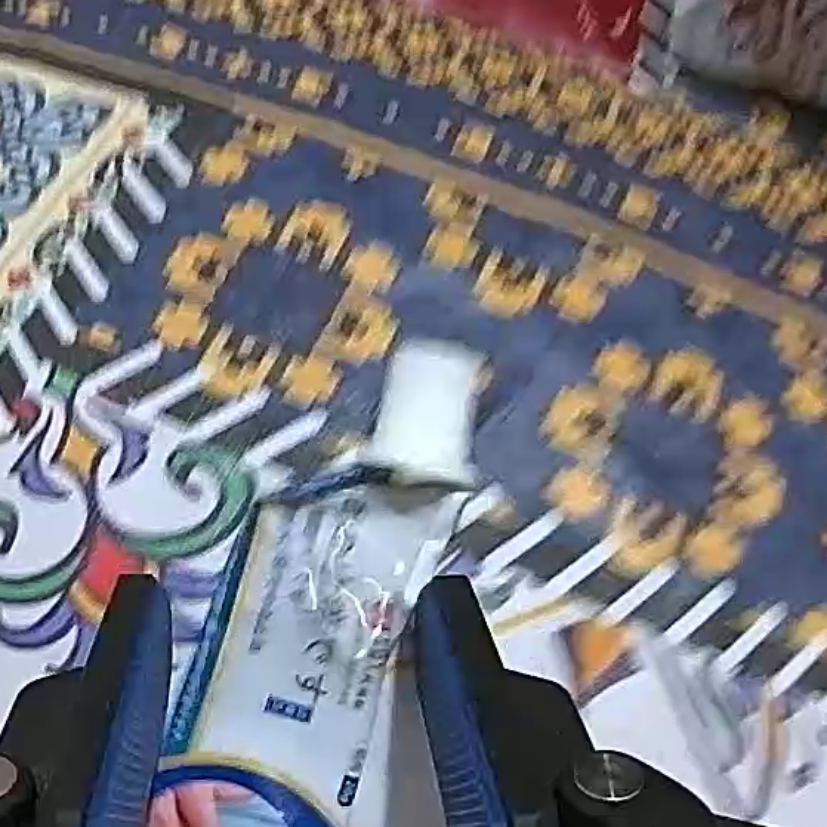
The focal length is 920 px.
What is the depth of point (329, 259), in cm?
16.3
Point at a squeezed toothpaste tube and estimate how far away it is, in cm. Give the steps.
Location: (271, 721)
Edge pixels: (196, 648), (378, 712)
Size in the image = sqrt((378 - 196)^2 + (712 - 648)^2) = 193 px
Real size: about 2.7 cm
Depth = focal length * real size / size in the image = 920 * 2.7 / 193 = 12.9 cm
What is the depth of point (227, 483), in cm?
14.2
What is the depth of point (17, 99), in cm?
18.8
